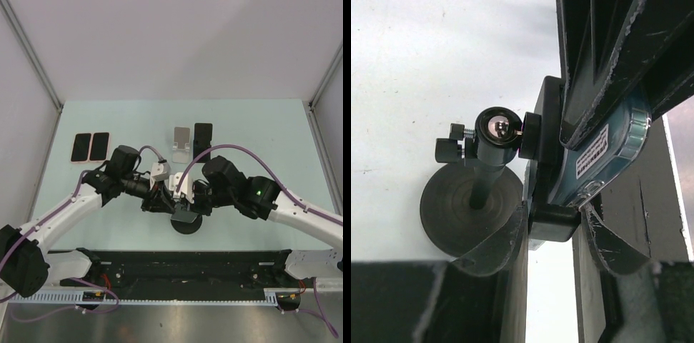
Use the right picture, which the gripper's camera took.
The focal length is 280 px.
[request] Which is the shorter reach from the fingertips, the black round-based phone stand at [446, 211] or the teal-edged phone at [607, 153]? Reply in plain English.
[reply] Of the black round-based phone stand at [446, 211] and the teal-edged phone at [607, 153], the one the claw is nearest to is the teal-edged phone.
